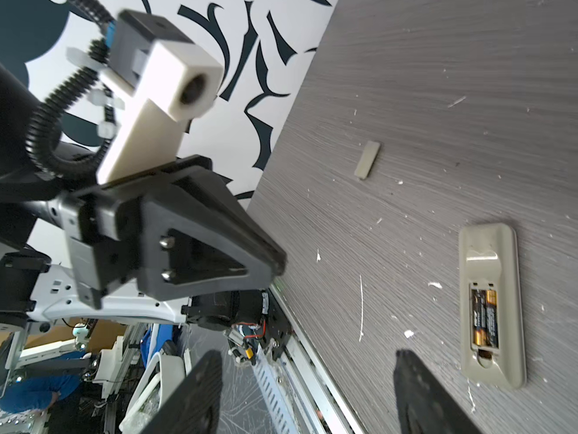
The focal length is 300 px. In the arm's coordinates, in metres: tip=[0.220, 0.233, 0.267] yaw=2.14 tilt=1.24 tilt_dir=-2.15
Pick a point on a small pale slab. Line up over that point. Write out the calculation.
Small pale slab: pixel (366, 159)
Where the gripper would land: (553, 381)
Offset right in the image: about -0.138 m
Offset up in the image: about 0.289 m
Image right, in the arm's axes = (cos(yaw), sin(yaw)) = (cos(2.14), sin(2.14)) = (-0.539, 0.842)
Image up, in the arm's axes = (-sin(yaw), cos(yaw)) = (-0.842, -0.539)
Move = offset right * image right + offset up * image up = -0.138 * (-0.539, 0.842) + 0.289 * (-0.842, -0.539) = (-0.169, -0.272) m
Target = tip + move = (0.220, 0.233) + (-0.169, -0.272) = (0.051, -0.039) m
Distance to move = sqrt((-0.169)^2 + (-0.272)^2) = 0.320 m
Lined up to begin with (within 0.02 m)? 0.320 >= 0.02, so no
